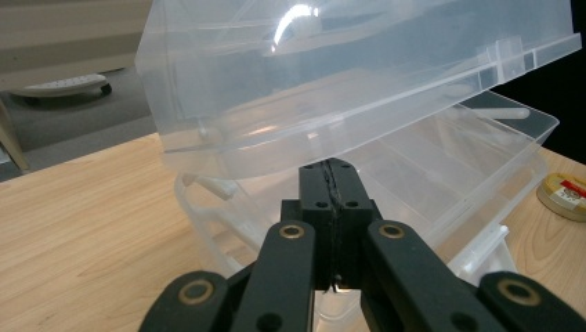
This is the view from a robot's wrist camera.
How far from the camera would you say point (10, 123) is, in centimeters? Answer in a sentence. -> Along the camera's viewing axis, point (10, 123) is 129.6 centimeters out.
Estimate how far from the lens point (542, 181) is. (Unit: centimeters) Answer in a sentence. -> The range from the camera to point (542, 181) is 41.3 centimeters.
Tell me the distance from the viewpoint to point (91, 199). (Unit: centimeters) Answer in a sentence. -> Seen from the camera, point (91, 199) lies at a depth of 33.9 centimeters.
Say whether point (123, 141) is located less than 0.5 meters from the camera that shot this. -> No.
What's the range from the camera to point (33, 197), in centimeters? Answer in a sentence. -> The distance between the lens and point (33, 197) is 33.5 centimeters.
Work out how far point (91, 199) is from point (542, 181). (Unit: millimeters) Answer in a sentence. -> The actual distance between point (91, 199) and point (542, 181) is close to 580 millimeters.
